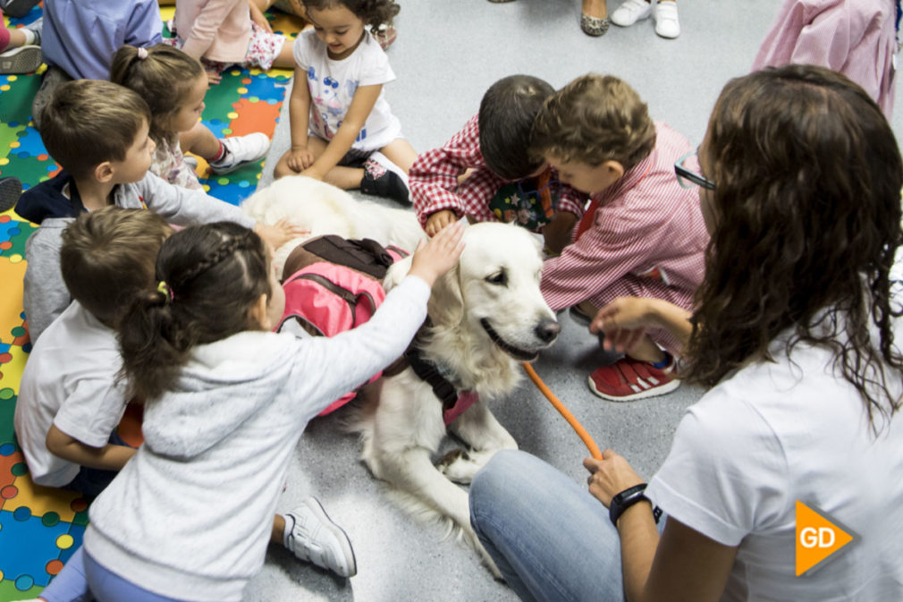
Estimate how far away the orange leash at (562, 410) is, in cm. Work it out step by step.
Edge pixels: (524, 362), (602, 460)
Real span ≈ 29.6 cm
Span in the image = √((602 - 524)² + (460 - 362)²) = 125 px
Focal length ≈ 710 px
Depth = focal length · real span / span in the image = 710 · 29.6 / 125 = 168.1 cm
